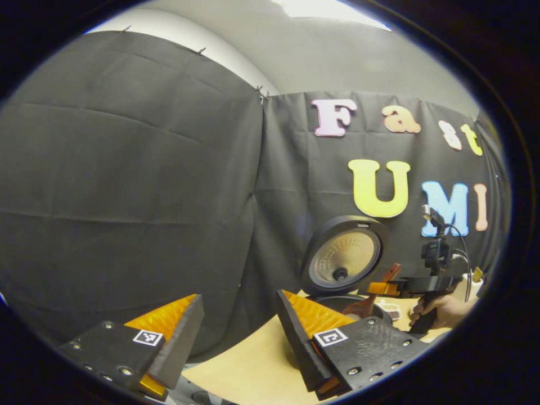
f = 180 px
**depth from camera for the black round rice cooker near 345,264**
19.2 inches

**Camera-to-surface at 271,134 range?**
45.3 inches

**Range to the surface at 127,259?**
17.2 inches

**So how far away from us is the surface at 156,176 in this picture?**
21.8 inches

